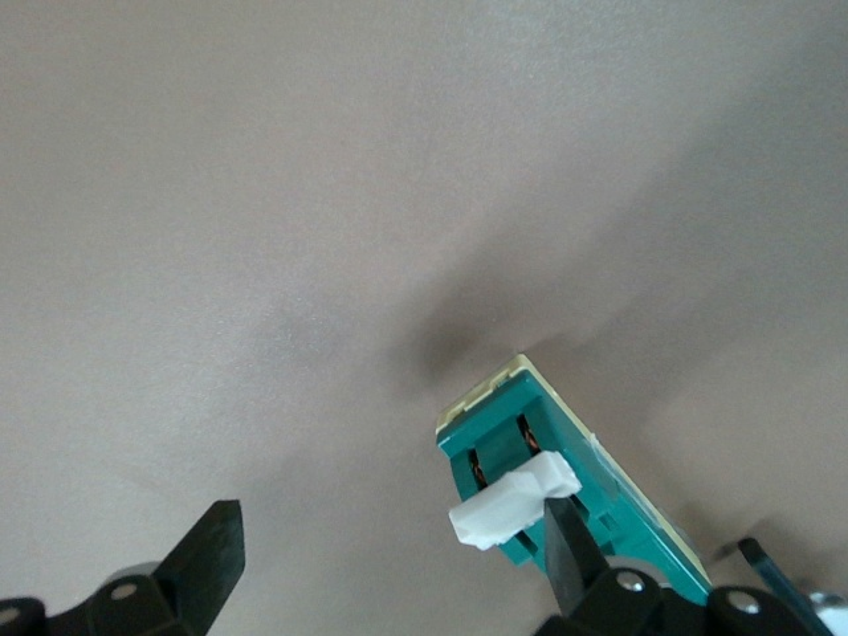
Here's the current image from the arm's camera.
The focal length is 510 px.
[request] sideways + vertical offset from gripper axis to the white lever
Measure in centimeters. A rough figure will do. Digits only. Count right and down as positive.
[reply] 4, -1
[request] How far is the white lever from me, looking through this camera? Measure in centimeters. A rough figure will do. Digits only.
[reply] 15
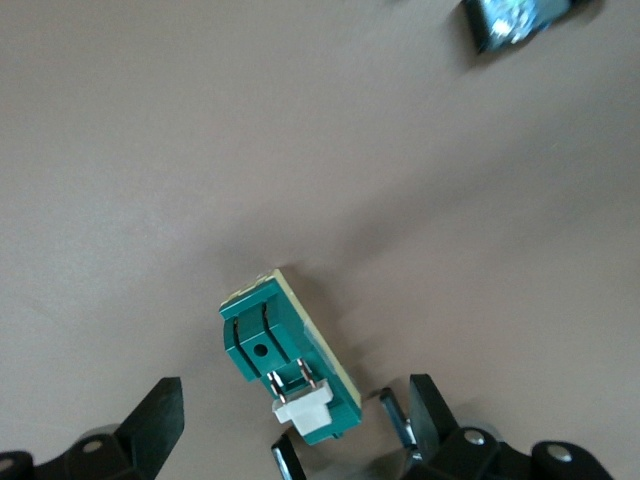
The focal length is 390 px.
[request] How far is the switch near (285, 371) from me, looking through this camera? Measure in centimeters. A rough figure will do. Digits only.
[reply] 25
